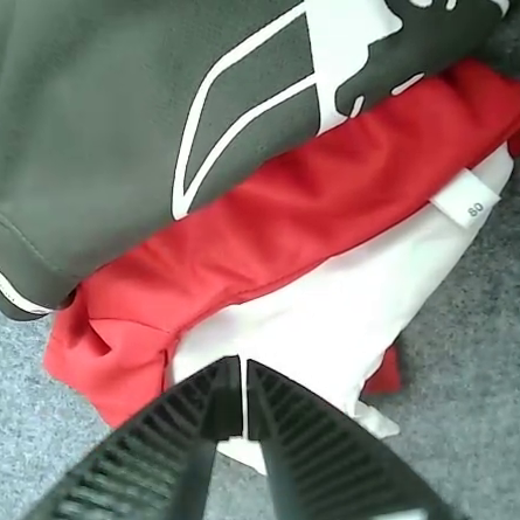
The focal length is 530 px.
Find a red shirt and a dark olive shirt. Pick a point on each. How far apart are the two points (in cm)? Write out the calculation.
Red shirt: at (309, 222), depth ≈ 17.8 cm
Dark olive shirt: at (134, 129), depth ≈ 16.6 cm
Difference in the image plane ≈ 6.2 cm
Depth difference = 17.8 − 16.6 = 1.2 cm
Total distance = √(difference in the image plane² + depth difference²) = √(6.2² + 1.2²) = 6.3 cm
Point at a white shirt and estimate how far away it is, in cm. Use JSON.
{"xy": [321, 316], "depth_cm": 19.0}
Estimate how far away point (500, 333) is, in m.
0.221
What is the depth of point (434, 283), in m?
0.183
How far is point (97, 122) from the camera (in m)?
0.169
